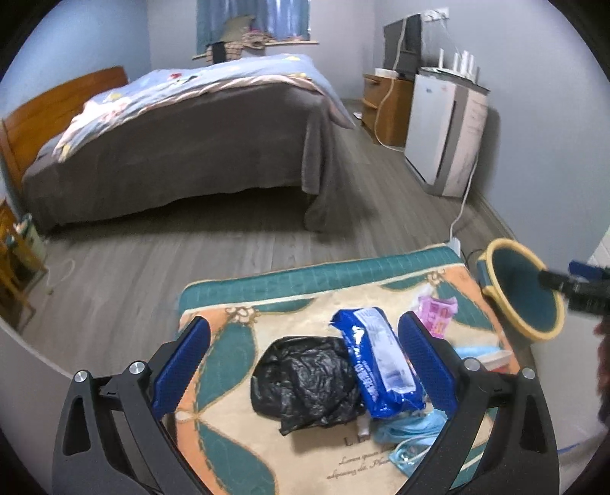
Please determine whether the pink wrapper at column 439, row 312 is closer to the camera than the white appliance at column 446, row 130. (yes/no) yes
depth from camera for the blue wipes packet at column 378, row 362 22.3cm
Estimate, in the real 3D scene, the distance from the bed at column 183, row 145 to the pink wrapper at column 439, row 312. 81.8cm
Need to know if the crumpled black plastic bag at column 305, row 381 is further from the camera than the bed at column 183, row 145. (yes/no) no
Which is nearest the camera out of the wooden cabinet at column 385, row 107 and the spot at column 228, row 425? the spot at column 228, row 425
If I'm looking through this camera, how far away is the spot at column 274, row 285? 36.0cm
